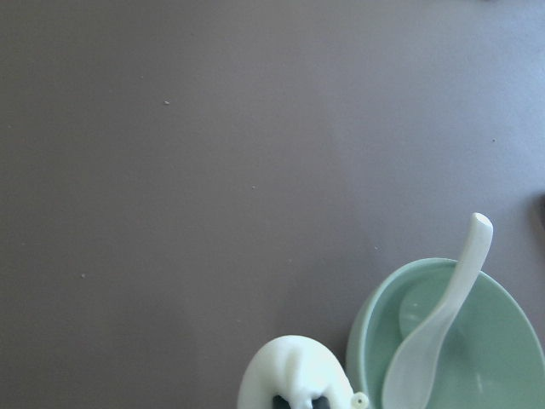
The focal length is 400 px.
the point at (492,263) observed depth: 34.5 centimetres.
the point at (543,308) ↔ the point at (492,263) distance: 5.9 centimetres.
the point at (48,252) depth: 24.2 centimetres.
